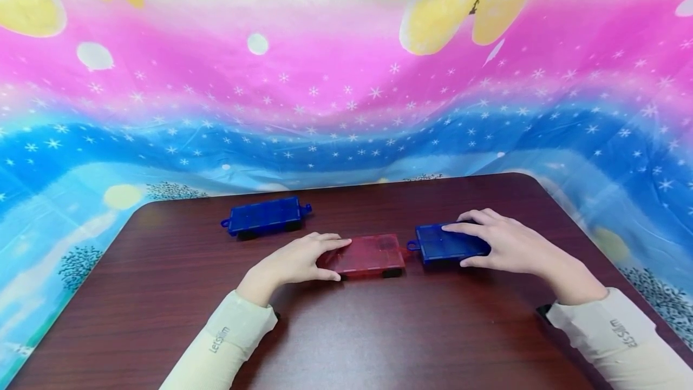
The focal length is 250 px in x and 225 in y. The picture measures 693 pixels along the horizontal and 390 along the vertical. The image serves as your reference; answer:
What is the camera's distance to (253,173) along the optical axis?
1.880 ft

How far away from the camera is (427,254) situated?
42.8 centimetres

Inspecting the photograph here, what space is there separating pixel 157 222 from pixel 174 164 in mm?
182

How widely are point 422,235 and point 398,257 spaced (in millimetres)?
61

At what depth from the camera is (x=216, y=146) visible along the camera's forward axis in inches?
20.64

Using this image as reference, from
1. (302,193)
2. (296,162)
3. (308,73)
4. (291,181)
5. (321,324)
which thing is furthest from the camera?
(302,193)

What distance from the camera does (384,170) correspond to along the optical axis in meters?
0.59

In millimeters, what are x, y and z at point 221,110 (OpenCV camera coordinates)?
(-211, -164, 445)

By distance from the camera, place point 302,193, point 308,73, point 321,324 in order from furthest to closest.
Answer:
point 302,193 > point 321,324 > point 308,73

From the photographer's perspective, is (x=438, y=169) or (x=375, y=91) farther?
(x=438, y=169)

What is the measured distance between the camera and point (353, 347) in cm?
39.1

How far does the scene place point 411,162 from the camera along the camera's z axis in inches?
23.31

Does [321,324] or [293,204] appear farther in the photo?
[293,204]

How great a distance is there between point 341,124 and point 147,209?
55.4 centimetres

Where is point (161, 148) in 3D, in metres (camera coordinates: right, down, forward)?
(-0.346, -0.098, 0.486)

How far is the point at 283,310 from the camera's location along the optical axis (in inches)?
17.37

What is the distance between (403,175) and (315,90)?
33.2cm

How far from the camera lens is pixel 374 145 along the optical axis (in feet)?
1.61

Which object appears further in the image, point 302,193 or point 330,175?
point 302,193

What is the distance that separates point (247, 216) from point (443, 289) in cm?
41.4

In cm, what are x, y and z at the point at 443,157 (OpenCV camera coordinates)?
(23.5, -9.7, 59.5)

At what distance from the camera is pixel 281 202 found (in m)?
0.56

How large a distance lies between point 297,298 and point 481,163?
52.5cm
